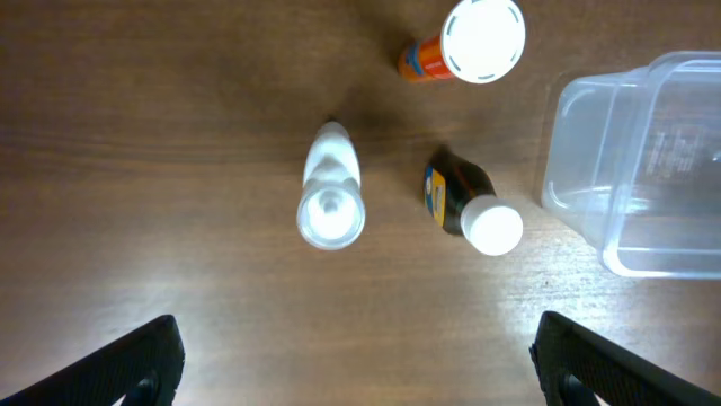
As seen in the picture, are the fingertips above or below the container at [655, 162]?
below
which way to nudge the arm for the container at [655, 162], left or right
right
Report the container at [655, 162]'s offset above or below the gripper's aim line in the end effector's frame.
3.3 cm down
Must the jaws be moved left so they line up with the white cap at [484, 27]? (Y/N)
N
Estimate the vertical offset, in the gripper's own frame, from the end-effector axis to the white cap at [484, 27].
7.1 cm up
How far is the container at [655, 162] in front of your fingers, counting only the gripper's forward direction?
22.6 cm
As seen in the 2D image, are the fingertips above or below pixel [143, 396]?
above
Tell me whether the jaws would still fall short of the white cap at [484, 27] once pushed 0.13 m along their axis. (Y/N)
N
